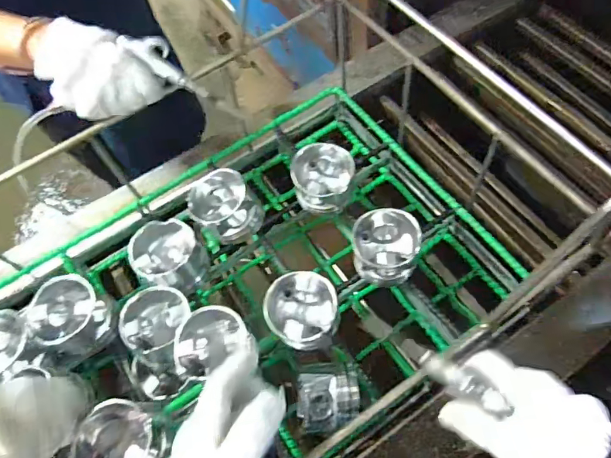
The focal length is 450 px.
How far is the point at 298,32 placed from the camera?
1.22m

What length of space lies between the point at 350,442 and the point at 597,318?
418 millimetres

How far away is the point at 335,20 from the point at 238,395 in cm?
89.0

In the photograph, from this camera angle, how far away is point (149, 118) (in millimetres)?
1012

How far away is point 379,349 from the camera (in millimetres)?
674

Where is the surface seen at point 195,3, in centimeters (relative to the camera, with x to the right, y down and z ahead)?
(-55.0, -113.9, 231.1)

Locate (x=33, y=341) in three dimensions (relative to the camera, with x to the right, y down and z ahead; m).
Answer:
(-0.344, 0.143, 0.592)

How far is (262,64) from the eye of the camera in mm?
1771

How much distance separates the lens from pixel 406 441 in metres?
0.60

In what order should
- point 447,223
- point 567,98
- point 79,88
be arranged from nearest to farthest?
point 79,88, point 447,223, point 567,98

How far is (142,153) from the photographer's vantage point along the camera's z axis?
102.5 centimetres

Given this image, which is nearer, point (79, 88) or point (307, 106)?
point (79, 88)

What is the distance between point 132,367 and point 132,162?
0.53 m

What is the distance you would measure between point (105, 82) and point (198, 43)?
6.764 feet

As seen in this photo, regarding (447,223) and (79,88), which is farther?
(447,223)

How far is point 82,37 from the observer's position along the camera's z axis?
21.34 inches

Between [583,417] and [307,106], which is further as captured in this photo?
[307,106]

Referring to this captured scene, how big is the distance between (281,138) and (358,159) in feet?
0.51

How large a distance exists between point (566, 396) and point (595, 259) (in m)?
0.45

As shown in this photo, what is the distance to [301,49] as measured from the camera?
128.0cm

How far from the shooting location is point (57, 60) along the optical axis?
1.781 ft

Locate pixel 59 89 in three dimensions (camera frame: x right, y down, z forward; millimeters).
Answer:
(-293, -166, 556)

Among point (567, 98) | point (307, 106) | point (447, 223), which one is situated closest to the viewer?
point (447, 223)
